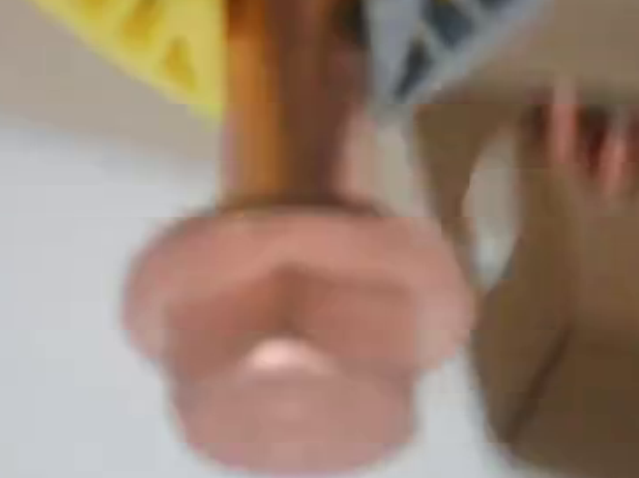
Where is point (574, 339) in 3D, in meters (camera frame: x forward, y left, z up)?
(0.397, -0.126, -0.050)

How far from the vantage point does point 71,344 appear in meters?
0.450

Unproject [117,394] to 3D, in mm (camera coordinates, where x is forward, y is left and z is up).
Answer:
(446, 113, -87)

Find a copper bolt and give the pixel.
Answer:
(290, 328)

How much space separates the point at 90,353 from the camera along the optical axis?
44.7cm

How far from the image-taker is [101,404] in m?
0.448

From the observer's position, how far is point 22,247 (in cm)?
45.3

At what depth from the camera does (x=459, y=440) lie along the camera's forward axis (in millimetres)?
421

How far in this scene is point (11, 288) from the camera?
17.93 inches

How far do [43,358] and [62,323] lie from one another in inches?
0.94

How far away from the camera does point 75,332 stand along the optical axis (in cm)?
44.9

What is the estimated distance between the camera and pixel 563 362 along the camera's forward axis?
15.39 inches
